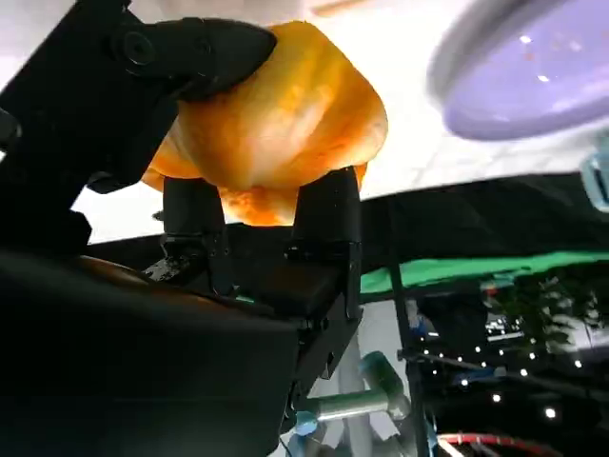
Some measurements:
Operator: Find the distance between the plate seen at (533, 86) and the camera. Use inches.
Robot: Depth: 11.0 in.
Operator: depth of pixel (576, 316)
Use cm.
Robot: It's about 370.8 cm away.
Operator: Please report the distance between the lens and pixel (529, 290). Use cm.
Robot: 380.0 cm, roughly.
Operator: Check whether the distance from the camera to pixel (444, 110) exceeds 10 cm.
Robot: yes
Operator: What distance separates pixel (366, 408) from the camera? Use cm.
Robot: About 119.4 cm from the camera.
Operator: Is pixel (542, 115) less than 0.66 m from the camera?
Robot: yes
